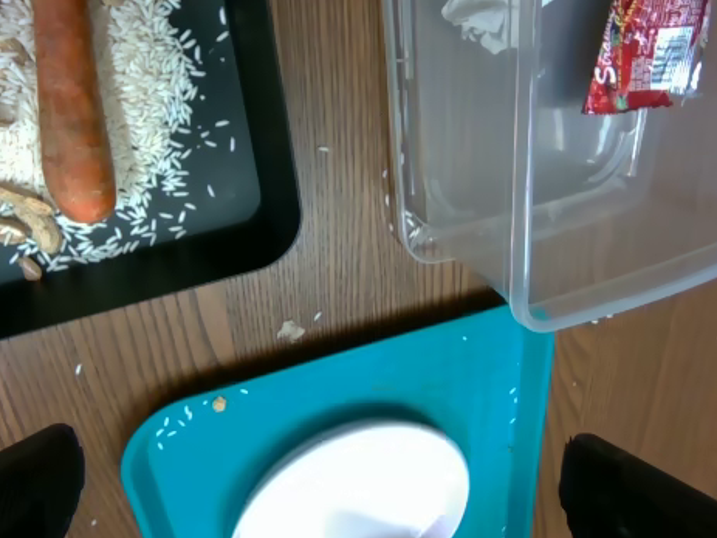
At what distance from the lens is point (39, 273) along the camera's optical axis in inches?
9.06

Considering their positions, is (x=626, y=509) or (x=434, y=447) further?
(x=434, y=447)

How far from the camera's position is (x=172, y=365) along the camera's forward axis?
0.279 m

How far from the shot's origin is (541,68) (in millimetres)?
296

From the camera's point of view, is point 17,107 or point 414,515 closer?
point 17,107

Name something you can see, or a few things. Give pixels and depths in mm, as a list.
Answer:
- tub (632, 273): 260 mm

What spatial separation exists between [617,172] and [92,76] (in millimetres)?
323

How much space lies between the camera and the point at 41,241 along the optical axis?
0.225 meters

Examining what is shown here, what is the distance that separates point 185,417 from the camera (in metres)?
0.292

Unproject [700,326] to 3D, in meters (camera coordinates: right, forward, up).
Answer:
(0.313, 0.479, -0.053)

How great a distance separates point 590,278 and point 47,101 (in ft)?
0.849

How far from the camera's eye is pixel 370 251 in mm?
303

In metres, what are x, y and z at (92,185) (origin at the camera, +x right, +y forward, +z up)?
(-0.109, 0.199, 0.034)

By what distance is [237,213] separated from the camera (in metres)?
0.259

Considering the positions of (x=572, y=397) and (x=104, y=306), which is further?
(x=572, y=397)

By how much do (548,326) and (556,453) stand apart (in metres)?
0.292

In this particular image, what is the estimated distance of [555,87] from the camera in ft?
1.000

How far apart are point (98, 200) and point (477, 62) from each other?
20.3 cm
